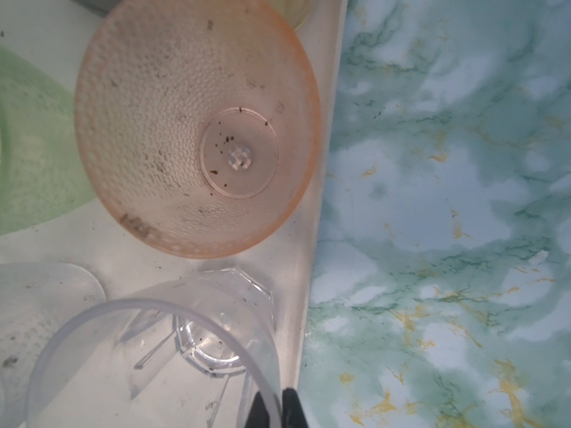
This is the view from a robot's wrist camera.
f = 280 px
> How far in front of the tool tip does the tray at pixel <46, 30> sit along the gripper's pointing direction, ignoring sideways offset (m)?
About 0.124 m.
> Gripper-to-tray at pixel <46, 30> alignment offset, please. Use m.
Left by 0.120 m, up by 0.115 m.
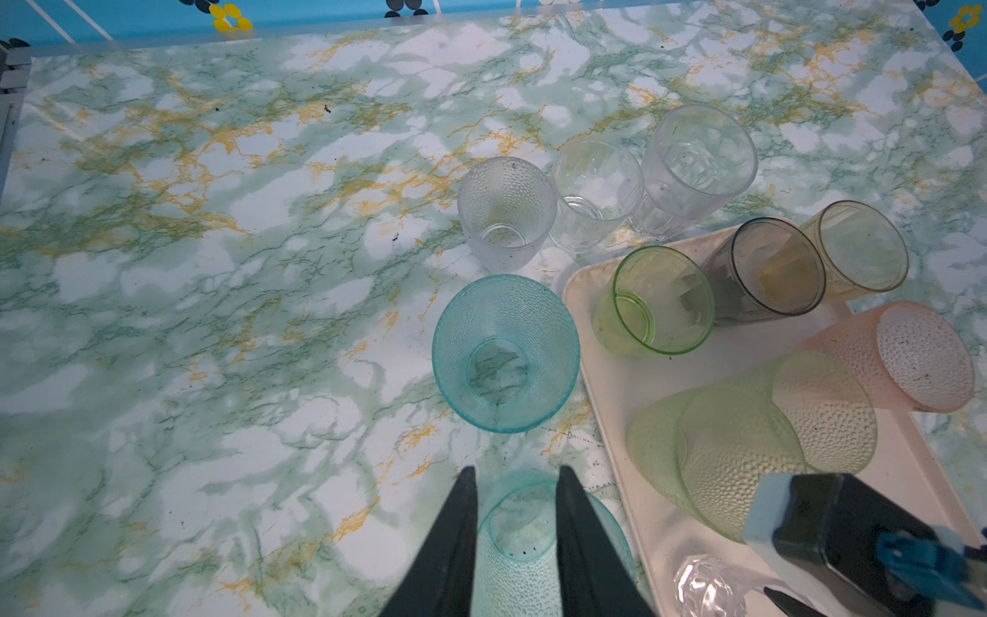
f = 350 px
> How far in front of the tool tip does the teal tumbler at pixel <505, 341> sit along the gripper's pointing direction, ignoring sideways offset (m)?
About 0.187 m.
